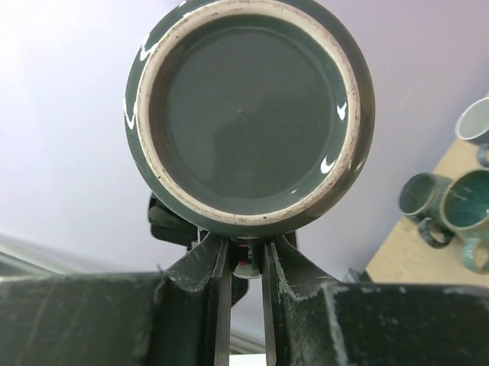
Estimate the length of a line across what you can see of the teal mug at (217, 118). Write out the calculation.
Physical span ≈ 7.9 cm
Edge pixels: (125, 118), (374, 118)
Span in pixels = 374 - 125 = 249 px
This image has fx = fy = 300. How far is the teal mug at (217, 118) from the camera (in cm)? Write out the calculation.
Depth = focal length · physical span / span in pixels = 300 · 7.9 / 249 = 9.5 cm
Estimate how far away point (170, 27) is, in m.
0.091
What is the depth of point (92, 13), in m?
0.563
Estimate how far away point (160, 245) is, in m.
0.707
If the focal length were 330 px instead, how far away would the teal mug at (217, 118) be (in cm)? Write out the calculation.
Depth = focal length · physical span / span in pixels = 330 · 7.9 / 249 = 10.5 cm
